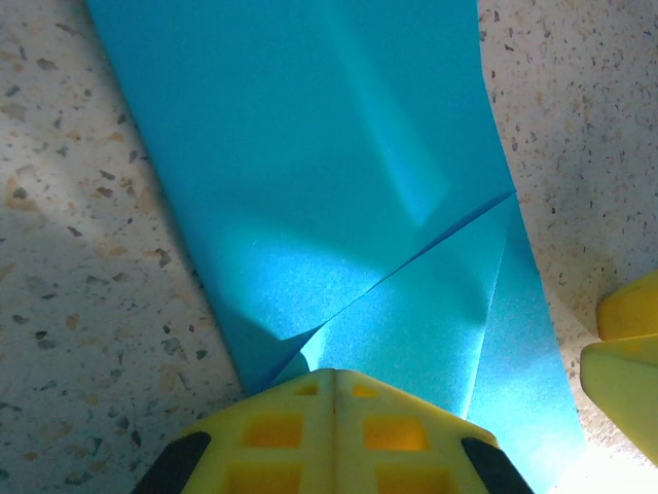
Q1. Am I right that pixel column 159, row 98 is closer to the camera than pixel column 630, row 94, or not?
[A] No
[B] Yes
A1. [B]

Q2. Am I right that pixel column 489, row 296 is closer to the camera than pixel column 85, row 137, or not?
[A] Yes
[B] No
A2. [B]

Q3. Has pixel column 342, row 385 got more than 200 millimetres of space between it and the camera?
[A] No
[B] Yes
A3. [A]

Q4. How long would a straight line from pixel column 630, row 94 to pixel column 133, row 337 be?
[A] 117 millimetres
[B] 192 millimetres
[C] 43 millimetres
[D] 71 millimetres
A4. [B]

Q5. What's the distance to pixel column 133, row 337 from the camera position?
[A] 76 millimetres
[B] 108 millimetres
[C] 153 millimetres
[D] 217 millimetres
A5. [A]

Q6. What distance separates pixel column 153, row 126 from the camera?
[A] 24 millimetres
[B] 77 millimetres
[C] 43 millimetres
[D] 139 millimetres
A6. [B]

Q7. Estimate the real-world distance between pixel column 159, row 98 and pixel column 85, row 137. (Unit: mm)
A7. 15 millimetres.

